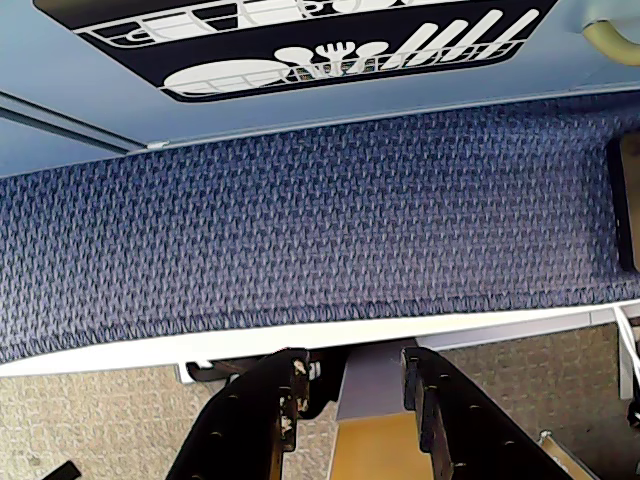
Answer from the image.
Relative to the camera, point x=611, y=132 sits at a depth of 343 millimeters.
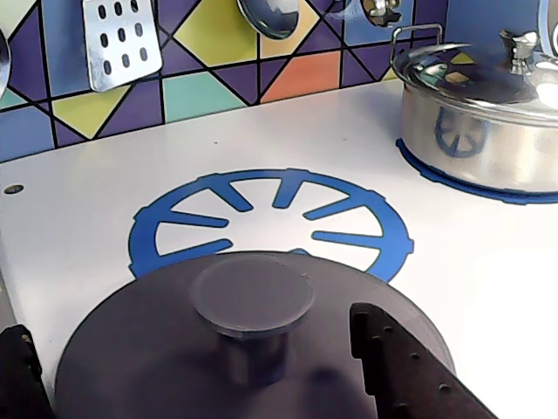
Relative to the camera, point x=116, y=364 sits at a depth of 143 millimeters.
